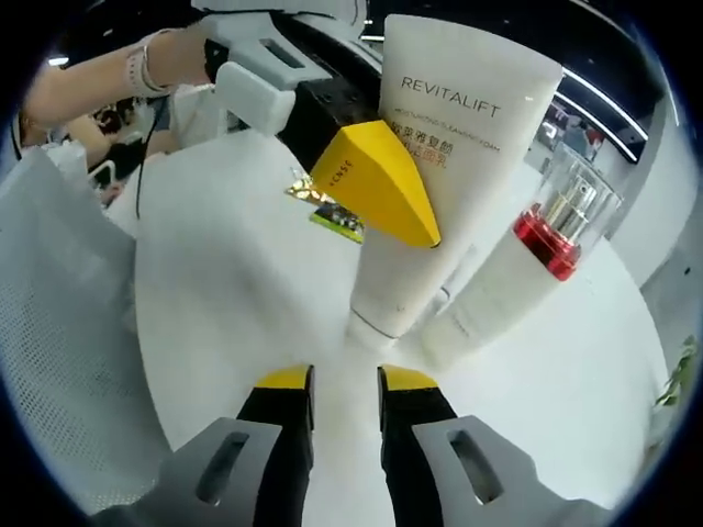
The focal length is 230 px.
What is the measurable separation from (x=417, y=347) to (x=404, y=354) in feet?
0.04

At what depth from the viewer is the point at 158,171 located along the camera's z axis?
0.30 m

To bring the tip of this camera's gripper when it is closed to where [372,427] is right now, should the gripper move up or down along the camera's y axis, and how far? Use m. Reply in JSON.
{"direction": "down", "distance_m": 0.054}

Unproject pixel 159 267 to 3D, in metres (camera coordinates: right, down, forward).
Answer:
(-0.193, 0.003, 0.181)

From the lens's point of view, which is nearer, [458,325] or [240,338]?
[458,325]

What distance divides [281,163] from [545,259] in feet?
1.17

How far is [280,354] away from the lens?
0.15 meters

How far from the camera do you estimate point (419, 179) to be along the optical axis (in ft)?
0.23

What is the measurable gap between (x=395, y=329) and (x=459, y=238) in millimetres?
73

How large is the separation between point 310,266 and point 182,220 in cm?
17.7

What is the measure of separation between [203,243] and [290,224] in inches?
3.82

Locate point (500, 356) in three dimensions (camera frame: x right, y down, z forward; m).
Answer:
(0.140, 0.084, 0.168)

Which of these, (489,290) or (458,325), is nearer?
(489,290)

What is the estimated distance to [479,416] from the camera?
0.13 metres

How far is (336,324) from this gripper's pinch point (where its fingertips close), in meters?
0.05

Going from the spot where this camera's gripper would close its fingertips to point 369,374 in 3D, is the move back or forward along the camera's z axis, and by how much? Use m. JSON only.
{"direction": "forward", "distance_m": 0.025}

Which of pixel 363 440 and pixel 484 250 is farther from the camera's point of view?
pixel 484 250

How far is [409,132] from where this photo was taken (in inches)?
2.58

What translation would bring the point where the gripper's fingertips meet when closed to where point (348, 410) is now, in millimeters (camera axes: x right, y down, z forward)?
(-11, 42, 7)

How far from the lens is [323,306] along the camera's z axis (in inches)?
7.24

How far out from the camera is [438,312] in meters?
0.17

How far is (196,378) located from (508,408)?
251 millimetres

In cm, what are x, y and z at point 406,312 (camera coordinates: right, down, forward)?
(3.1, 2.5, 11.6)

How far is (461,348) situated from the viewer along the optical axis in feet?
0.43

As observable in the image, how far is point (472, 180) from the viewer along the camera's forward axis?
62mm

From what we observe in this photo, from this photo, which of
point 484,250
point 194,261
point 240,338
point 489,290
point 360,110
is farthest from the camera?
point 484,250

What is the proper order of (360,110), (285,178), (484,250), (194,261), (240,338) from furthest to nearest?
1. (285,178)
2. (484,250)
3. (194,261)
4. (240,338)
5. (360,110)
